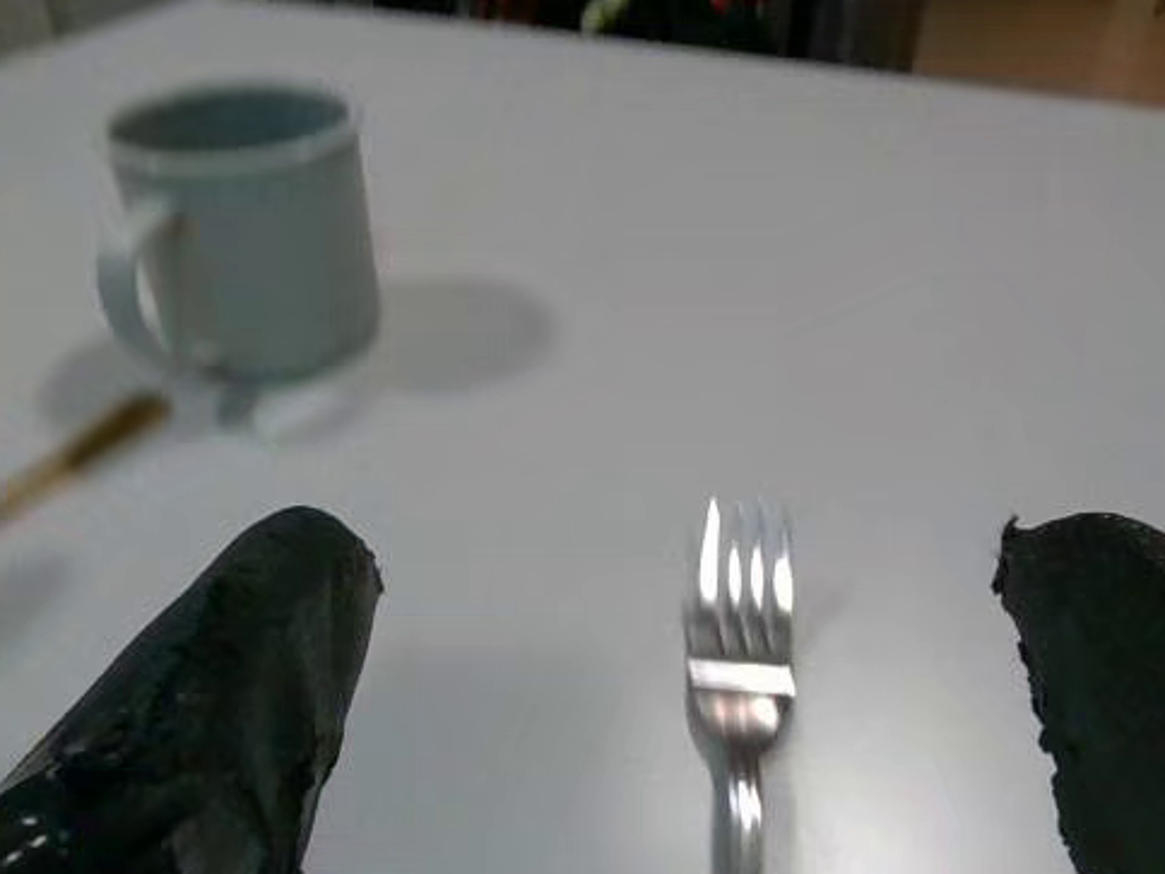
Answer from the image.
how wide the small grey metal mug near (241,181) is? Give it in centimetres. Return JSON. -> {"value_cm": 8.5}
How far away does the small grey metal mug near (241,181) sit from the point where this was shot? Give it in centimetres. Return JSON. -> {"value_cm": 29.4}
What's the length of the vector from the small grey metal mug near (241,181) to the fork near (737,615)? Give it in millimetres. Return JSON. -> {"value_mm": 192}
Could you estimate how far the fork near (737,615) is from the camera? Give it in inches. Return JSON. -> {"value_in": 9.9}
